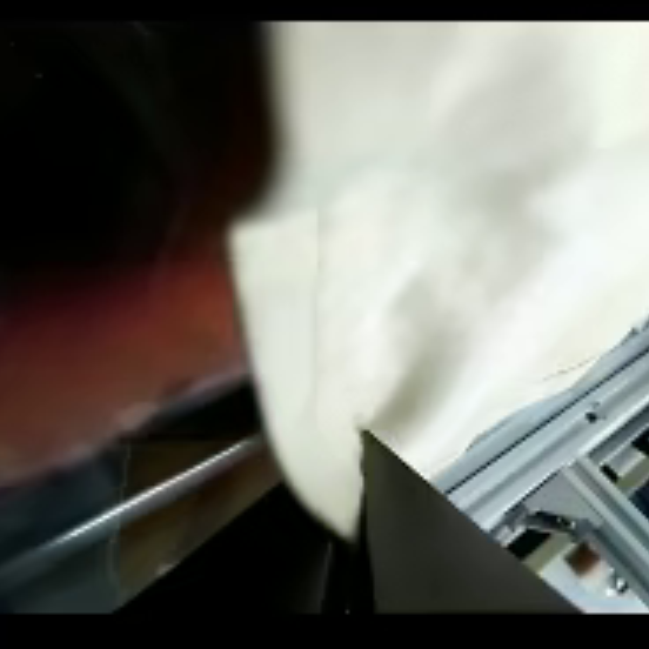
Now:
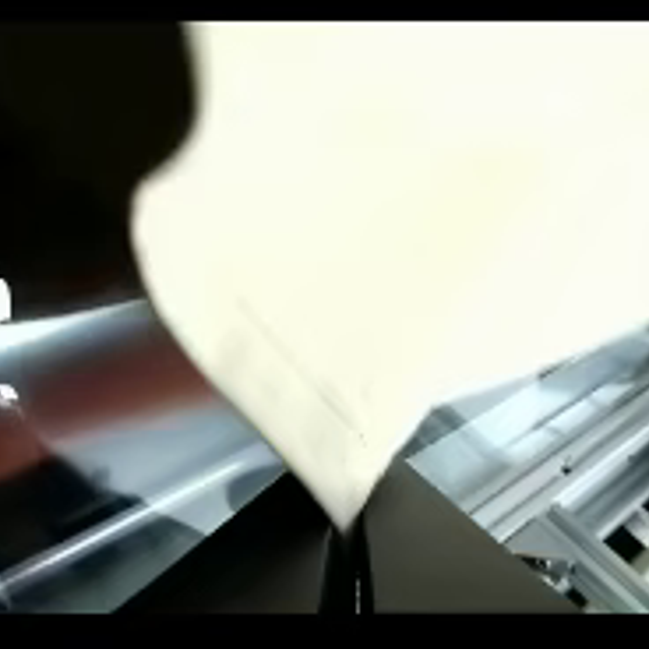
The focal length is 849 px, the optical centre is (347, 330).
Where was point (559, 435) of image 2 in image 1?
[592, 379]
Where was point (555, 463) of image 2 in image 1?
[583, 409]
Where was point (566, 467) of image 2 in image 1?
[591, 413]
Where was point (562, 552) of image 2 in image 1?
[586, 509]
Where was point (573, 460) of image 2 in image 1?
[600, 406]
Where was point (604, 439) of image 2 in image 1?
[634, 384]
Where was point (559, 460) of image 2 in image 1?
[587, 405]
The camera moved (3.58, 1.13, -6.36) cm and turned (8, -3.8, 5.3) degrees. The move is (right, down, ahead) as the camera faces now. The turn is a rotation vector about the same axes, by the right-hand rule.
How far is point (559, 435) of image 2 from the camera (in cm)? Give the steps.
In image 1: (592, 379)
Lens distortion: small
Without the rotation = (592, 379) rotated by (-8, 3.8, -5.3) degrees = (668, 475)
Parallax in x = 668 - 559 = 109 px
Pixels from centre = 668 - 347 = 321 px
Depth = (focal length * move right - pixels from centre * move ahead) / parallax = (849 * 3.58 - 321 * (-6.36)) / 109 = (3039.42 - (-2041.56)) / 109 = 5080.98 / 109 = 46.6 cm
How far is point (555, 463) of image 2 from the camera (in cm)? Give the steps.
In image 1: (583, 409)
Lens distortion: small
Without the rotation = (583, 409) rotated by (-8, 3.8, -5.3) degrees = (663, 508)
Parallax in x = 663 - 555 = 108 px
Pixels from centre = 663 - 347 = 316 px
Depth = (focal length * move right - pixels from centre * move ahead) / parallax = (849 * 3.58 - 316 * (-6.36)) / 108 = (3039.42 - (-2009.76)) / 108 = 5049.18 / 108 = 46.8 cm
